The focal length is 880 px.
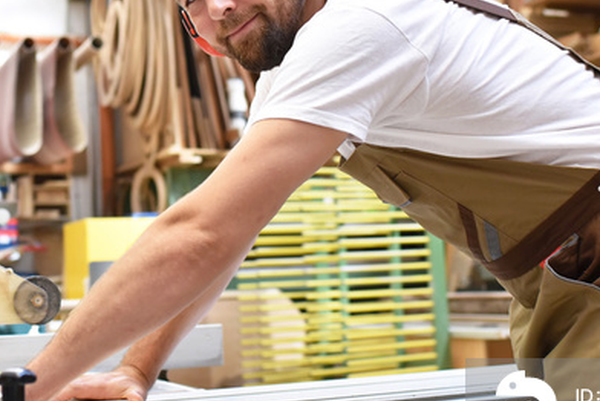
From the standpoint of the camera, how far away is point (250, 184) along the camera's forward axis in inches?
38.9

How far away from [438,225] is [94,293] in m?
0.67

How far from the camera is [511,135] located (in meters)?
1.25

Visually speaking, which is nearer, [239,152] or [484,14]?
[239,152]

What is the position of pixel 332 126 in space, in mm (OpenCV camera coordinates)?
(37, -85, 1014)

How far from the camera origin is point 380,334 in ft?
12.2

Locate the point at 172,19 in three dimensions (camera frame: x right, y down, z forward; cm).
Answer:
(-72, -102, 488)

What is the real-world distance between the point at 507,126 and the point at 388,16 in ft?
0.88

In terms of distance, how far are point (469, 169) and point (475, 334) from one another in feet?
8.25

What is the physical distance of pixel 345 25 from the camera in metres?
1.06

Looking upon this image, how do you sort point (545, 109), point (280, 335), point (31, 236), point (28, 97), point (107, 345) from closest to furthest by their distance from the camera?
point (107, 345)
point (545, 109)
point (280, 335)
point (28, 97)
point (31, 236)

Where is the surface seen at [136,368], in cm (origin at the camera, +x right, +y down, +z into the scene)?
(-25, 26, 134)

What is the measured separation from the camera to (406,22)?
1.10 meters

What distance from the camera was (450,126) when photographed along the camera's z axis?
125 centimetres

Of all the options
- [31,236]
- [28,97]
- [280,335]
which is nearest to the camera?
[280,335]

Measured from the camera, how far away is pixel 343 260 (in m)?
3.72

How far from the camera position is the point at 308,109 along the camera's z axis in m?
1.01

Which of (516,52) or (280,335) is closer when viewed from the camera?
(516,52)

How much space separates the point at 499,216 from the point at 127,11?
153 inches

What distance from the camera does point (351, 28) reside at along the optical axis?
1.05m

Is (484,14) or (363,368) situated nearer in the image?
(484,14)

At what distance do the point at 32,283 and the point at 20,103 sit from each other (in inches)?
129

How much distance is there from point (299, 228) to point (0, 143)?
5.88 feet
